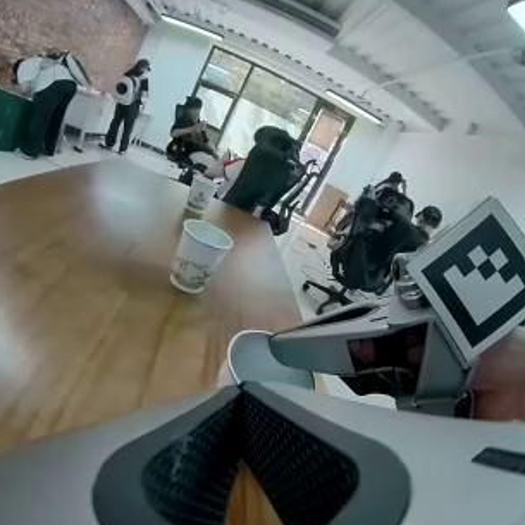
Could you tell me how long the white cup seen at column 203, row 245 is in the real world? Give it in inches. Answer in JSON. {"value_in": 4}
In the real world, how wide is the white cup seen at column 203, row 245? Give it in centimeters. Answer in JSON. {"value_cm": 6}
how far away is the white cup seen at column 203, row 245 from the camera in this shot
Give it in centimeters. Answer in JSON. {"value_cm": 33}
